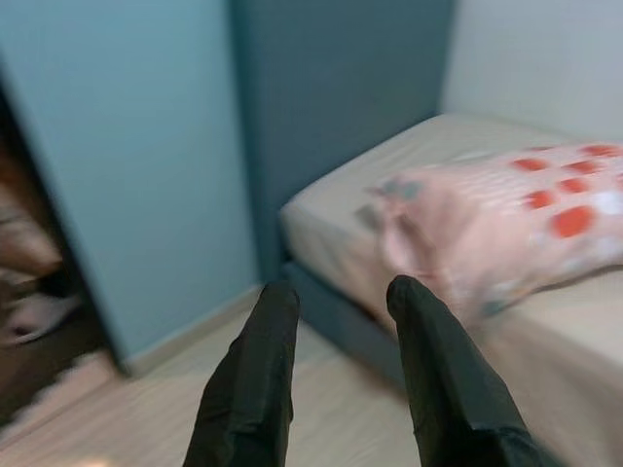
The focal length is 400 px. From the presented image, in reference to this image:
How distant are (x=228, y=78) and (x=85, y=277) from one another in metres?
0.525

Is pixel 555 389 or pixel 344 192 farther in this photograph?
pixel 344 192

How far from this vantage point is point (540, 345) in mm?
599

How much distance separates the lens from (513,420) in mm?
63

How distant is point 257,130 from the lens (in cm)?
87.1

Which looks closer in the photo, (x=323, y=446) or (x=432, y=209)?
(x=432, y=209)

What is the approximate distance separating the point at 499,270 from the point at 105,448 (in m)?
0.910

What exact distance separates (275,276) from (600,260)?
0.741 meters

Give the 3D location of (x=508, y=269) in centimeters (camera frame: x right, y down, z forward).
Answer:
(28.6, 5.6, 57.8)

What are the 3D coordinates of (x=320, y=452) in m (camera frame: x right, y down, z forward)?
(0.016, 0.482, 0.859)

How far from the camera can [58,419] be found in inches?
37.30

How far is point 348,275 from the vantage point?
0.848 m

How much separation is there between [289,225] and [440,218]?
1.306 feet

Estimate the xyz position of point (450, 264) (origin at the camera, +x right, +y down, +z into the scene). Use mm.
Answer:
(208, 49, 602)

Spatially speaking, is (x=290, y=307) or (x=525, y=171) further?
(x=525, y=171)

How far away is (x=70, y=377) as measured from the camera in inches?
41.10

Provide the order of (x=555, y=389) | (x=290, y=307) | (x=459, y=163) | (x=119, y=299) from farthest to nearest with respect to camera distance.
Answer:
1. (x=119, y=299)
2. (x=459, y=163)
3. (x=555, y=389)
4. (x=290, y=307)

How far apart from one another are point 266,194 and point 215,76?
0.282 metres

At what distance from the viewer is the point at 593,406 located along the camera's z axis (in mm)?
565

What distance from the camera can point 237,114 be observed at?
2.980ft

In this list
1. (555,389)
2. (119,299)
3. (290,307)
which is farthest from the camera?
(119,299)

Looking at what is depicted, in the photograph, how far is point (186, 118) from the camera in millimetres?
832

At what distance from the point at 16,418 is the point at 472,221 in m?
1.123
